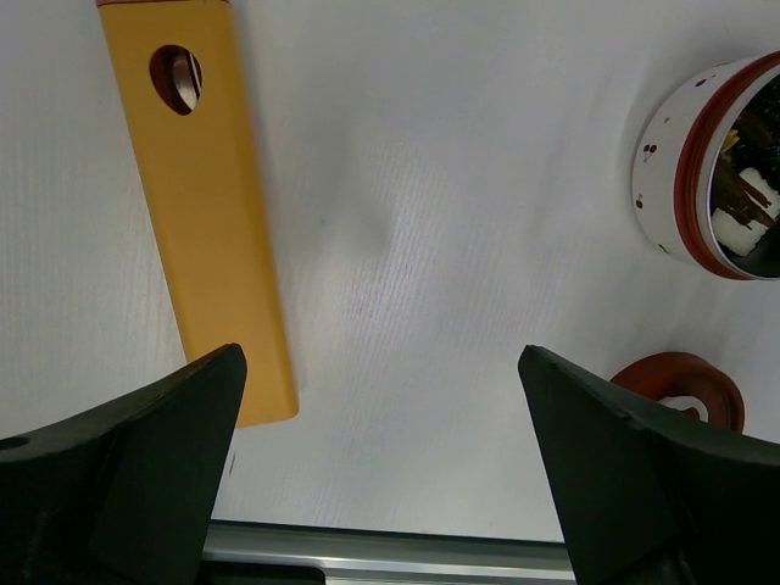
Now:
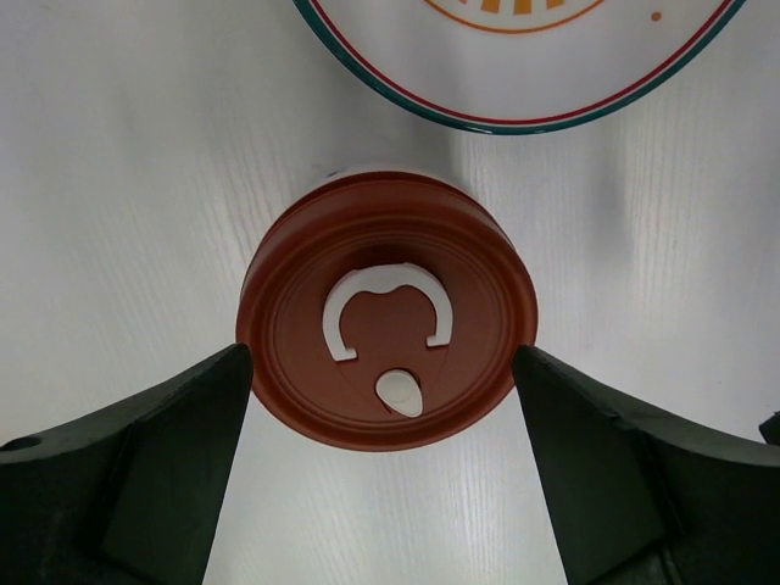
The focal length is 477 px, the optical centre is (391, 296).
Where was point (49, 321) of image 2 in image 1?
[447, 53]
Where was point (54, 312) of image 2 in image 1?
[457, 47]
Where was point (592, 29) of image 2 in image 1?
out of view
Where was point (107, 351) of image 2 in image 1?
[475, 111]
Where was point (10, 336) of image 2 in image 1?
[400, 51]
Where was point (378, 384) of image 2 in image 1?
out of view
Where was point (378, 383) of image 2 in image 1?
out of view
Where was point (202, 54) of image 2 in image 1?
out of view
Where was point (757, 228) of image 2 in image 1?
out of view
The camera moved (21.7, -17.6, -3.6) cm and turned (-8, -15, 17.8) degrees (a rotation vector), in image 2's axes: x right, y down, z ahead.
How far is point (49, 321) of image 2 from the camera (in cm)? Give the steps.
Match in image 1: (447, 53)
Lens distortion: small
Without the rotation = (447, 53) rotated by (8, 15, -17.8) degrees = (488, -79)
Shift in x = 488 − 49 = 439 px
Pixels from centre = 488 − 391 = 97 px
Depth = (focal length × move right − pixels from centre × move ahead) / shift = (477 × 21.7 − 97 × (-3.6)) / 439 = (10350.9 − (-349.2)) / 439 = 10700.1 / 439 = 24.4 cm
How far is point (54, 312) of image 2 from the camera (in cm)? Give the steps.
Match in image 1: (457, 47)
Lens distortion: small
Without the rotation = (457, 47) rotated by (8, 15, -17.8) degrees = (497, -92)
Shift in x = 497 − 54 = 443 px
Pixels from centre = 497 − 391 = 106 px
Depth = (focal length × move right − pixels from centre × move ahead) / shift = (477 × 21.7 − 106 × (-3.6)) / 443 = (10350.9 − (-381.6)) / 443 = 10732.5 / 443 = 24.2 cm
